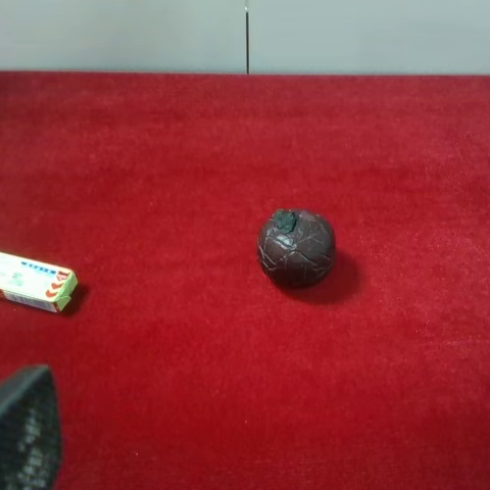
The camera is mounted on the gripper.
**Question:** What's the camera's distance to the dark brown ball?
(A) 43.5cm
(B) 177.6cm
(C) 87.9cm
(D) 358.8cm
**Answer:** (A)

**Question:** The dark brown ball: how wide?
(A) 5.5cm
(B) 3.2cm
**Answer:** (A)

